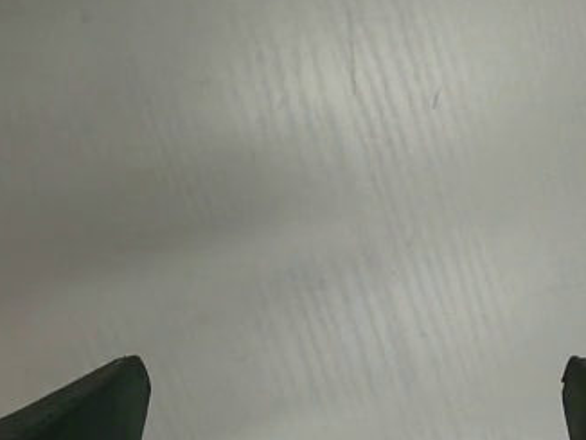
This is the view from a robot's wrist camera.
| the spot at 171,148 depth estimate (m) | 0.21 |
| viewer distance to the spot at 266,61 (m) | 0.21 |
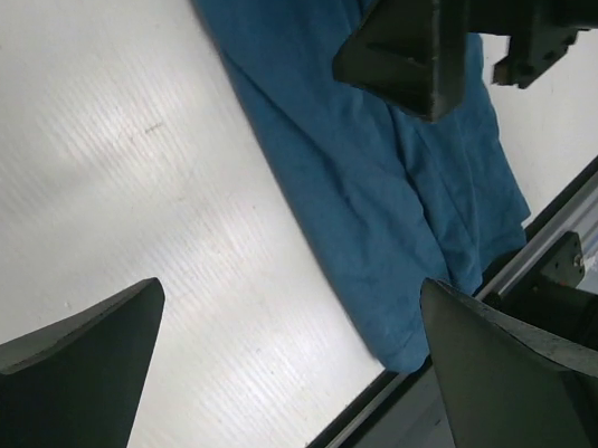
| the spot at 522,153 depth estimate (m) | 0.43 |
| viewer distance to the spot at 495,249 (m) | 0.42 |
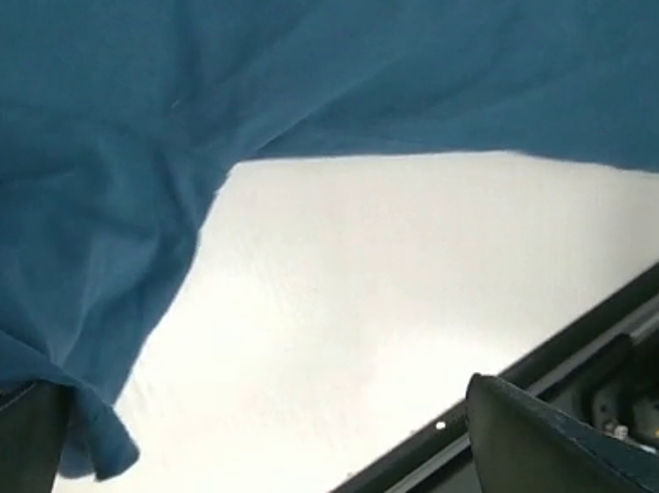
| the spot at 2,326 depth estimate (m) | 0.21 |
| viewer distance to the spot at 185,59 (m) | 0.26 |
